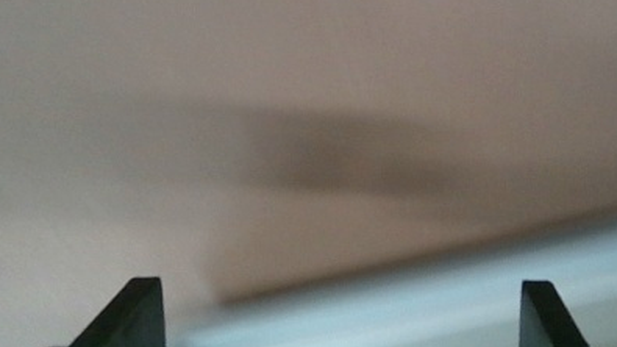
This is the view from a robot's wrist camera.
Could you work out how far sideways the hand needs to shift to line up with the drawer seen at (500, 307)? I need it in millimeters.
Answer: Right: 56 mm.
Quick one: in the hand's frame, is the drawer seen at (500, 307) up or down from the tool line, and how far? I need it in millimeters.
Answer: Down: 28 mm.
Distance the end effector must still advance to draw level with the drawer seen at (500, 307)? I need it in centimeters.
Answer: 6.3 cm.
